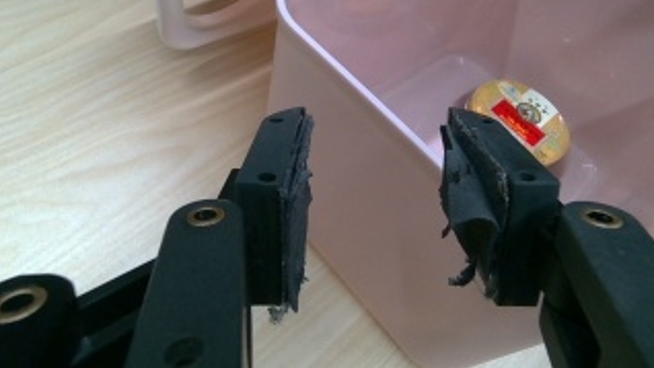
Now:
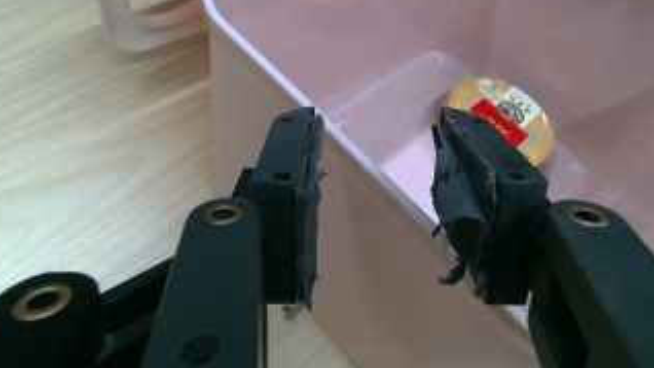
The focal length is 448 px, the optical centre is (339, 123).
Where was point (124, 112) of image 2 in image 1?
[173, 104]
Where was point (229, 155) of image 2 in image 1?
hidden
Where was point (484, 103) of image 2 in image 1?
[504, 104]
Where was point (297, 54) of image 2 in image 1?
[337, 55]
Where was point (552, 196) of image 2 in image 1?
[564, 197]
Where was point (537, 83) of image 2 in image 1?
[554, 86]
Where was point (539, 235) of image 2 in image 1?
on the gripper
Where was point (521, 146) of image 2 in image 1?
[538, 145]
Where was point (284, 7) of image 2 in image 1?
[332, 12]
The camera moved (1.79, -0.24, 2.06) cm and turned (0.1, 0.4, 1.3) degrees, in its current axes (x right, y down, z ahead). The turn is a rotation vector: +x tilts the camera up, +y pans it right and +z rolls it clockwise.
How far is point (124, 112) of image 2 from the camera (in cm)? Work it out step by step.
In image 1: (173, 104)
Lens distortion: small
With the camera's turn undone = (173, 104) rotated by (-0.1, -0.4, -1.3) degrees = (169, 109)
Disparity in x = 169 - 124 = 45 px
Pixels from centre = 169 - 339 = -170 px
Depth = (focal length * move right - pixels from centre * move ahead) / disparity = (448 * 1.79 - (-170) * 2.06) / 45 = (801.92 - (-350.2)) / 45 = 1152.12 / 45 = 25.6 cm
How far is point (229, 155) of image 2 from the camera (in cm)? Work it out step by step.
In image 1: hidden, so can't triangulate
Depth by eye: about 19.0 cm
